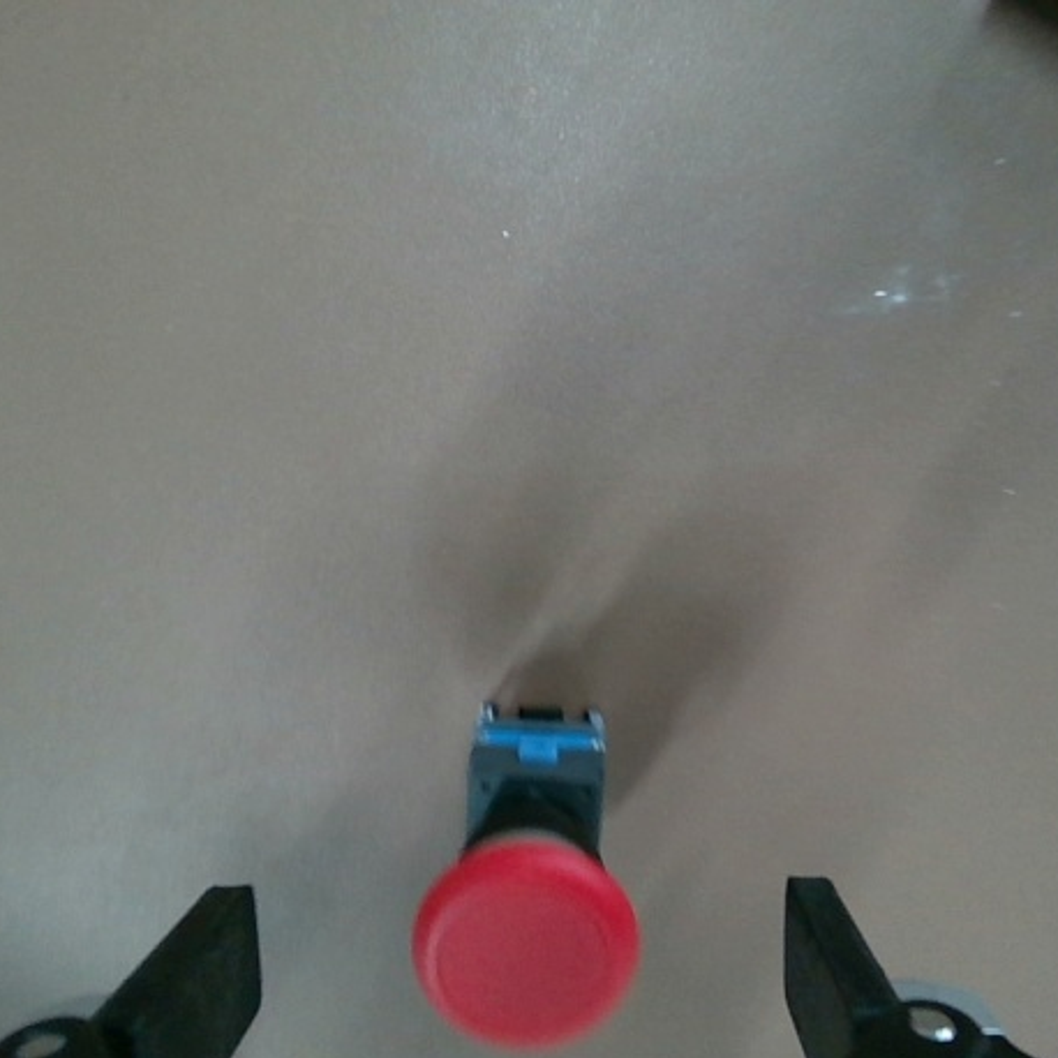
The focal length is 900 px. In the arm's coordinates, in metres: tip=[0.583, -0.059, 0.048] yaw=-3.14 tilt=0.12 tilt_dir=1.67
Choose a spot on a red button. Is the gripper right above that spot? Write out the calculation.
Red button: pixel (525, 941)
Spot straight below the gripper: (526, 902)
Offset right in the image ≈ 0.001 m
Offset up in the image ≈ 0.002 m
Image right, in the arm's axes = (cos(yaw), sin(yaw)) = (cos(-3.14), sin(-3.14)) = (-1.000, -0.002)
Image up, in the arm's axes = (-sin(yaw), cos(yaw)) = (0.002, -1.000)
Move = offset right * image right + offset up * image up = 0.001 * (-1.000, -0.002) + 0.002 * (0.002, -1.000) = (-0.001, -0.002) m
New position = tip + move = (0.583, -0.059) + (-0.001, -0.002) = (0.582, -0.061) m
Length of the move = sqrt((-0.001)^2 + (-0.002)^2) = 0.002 m
Lined up (within 0.02 m)? 0.002 < 0.02, so yes
